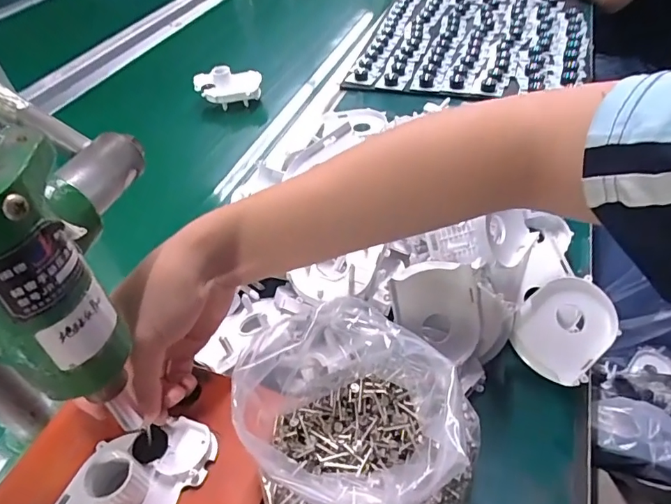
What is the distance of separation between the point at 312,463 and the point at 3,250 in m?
0.180

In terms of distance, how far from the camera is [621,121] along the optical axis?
0.800ft

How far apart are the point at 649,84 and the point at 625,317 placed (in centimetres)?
66.6

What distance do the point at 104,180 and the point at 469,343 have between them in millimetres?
281

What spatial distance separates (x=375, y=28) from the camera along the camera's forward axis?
33.20 inches

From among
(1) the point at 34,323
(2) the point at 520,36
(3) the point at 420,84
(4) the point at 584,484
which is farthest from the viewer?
(2) the point at 520,36

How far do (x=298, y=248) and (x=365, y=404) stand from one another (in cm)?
10.2

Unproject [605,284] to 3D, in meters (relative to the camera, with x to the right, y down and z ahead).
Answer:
(0.437, 0.053, 0.779)

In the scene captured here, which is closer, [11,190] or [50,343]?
[11,190]

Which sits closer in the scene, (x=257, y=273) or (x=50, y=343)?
(x=50, y=343)

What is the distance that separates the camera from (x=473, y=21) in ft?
2.780

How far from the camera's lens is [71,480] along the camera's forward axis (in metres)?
0.279

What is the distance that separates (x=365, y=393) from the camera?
28.3 cm

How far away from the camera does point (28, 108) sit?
235 millimetres

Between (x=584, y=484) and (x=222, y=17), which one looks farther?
(x=222, y=17)

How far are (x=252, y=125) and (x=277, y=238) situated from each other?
488 millimetres

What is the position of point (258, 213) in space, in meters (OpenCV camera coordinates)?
(-0.045, -0.022, 0.283)

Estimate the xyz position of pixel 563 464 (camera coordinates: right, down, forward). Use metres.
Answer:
(0.156, 0.145, 0.329)

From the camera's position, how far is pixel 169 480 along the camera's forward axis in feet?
0.893

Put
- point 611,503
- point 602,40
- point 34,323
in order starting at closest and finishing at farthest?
point 34,323 < point 611,503 < point 602,40

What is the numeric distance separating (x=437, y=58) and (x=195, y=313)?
0.616 metres

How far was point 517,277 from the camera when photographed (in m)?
0.408

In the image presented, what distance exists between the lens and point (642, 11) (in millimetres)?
872
